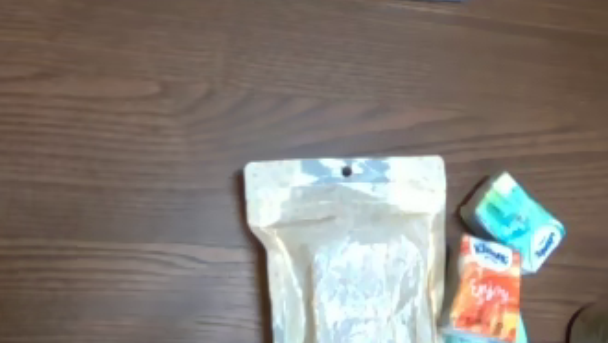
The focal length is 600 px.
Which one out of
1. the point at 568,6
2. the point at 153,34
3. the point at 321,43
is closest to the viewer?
the point at 153,34

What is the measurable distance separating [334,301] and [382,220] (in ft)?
0.236

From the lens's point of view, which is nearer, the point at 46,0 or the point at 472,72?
the point at 46,0

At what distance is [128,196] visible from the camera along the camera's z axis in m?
0.436

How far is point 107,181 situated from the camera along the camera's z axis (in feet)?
1.427

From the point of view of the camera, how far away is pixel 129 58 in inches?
18.07

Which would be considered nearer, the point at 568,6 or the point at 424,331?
the point at 424,331

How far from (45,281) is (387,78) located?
0.309 metres

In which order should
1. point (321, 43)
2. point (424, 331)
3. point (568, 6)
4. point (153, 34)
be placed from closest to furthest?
point (424, 331) → point (153, 34) → point (321, 43) → point (568, 6)

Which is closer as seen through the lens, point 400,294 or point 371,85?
point 400,294

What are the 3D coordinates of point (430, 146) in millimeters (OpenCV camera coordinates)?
(107, -21, 506)

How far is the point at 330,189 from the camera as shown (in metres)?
0.452

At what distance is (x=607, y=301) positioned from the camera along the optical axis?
51.3cm

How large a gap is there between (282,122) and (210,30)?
3.63 inches

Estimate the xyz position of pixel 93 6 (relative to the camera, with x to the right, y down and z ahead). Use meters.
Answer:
(-0.159, -0.124, 0.461)

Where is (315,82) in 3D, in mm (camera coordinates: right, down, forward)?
(10, -72, 493)

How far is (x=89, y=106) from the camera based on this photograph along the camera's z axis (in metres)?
0.443

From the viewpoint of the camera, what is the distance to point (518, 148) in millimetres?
527

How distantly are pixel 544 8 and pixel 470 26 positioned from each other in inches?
3.34

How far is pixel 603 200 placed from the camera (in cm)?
53.8

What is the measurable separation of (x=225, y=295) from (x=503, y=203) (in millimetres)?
233

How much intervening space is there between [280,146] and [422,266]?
14.3cm

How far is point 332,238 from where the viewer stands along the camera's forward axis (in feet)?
1.430
